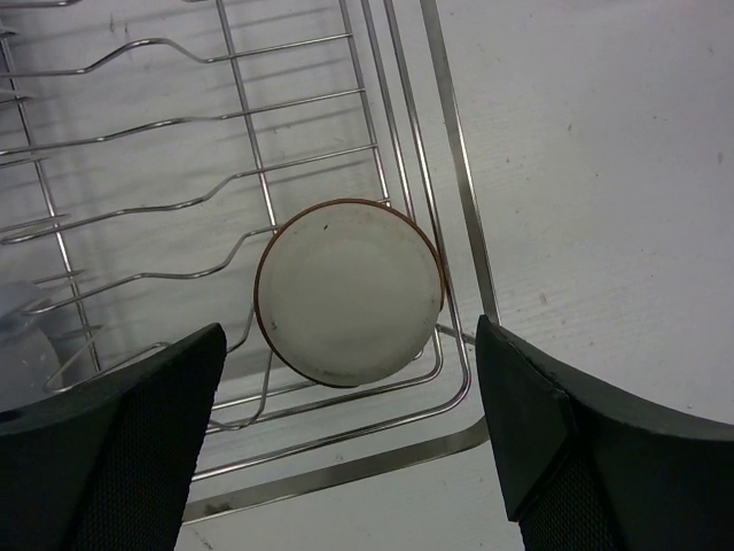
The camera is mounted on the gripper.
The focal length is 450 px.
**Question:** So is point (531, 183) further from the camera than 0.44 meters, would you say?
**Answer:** no

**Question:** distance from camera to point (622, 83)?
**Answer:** 27.2 centimeters

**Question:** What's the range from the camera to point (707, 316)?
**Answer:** 28.6 centimeters

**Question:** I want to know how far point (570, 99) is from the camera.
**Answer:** 27.0 centimeters

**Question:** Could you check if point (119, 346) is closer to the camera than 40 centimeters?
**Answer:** yes

